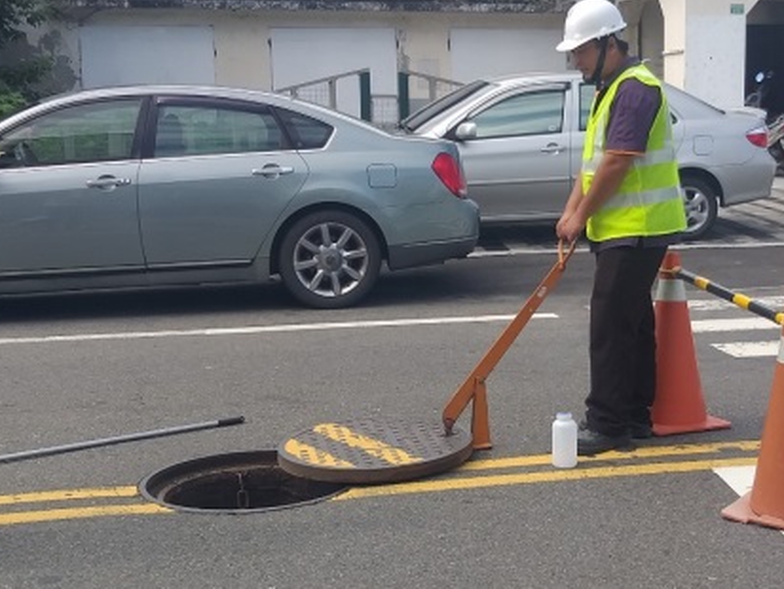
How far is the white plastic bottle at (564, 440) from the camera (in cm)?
561.3
